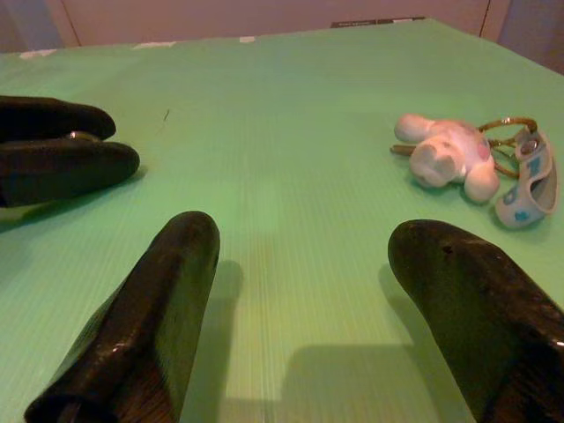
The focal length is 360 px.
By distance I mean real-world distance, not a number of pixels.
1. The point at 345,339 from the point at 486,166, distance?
9.7cm.
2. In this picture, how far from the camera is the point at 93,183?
16.6cm.
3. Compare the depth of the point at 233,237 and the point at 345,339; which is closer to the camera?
The point at 345,339.
